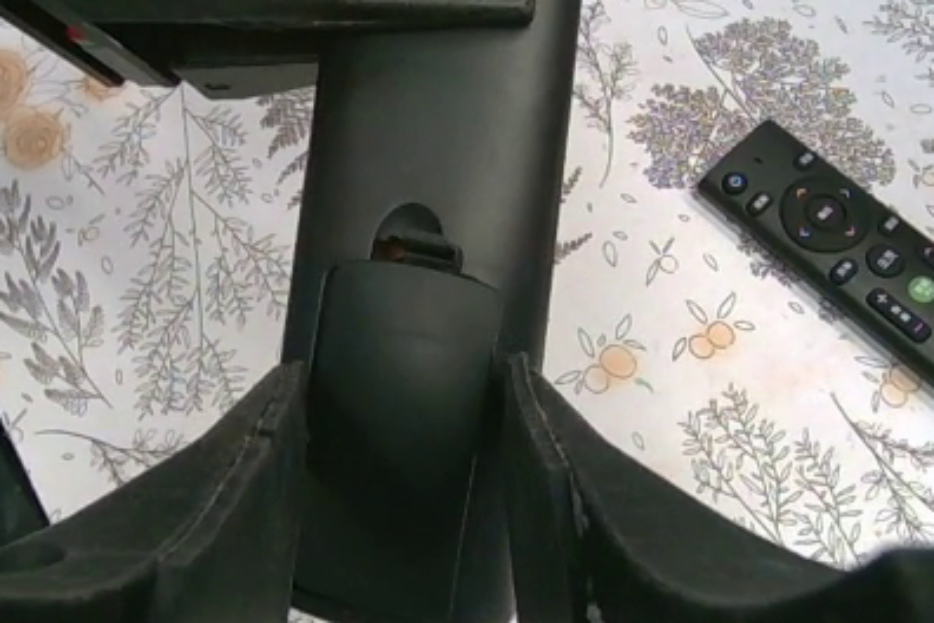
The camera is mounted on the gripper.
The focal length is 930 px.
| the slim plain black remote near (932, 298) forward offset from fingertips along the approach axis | 10.6 cm. |
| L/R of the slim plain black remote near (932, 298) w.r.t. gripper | Right. |
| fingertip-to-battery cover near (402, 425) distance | 0.7 cm. |
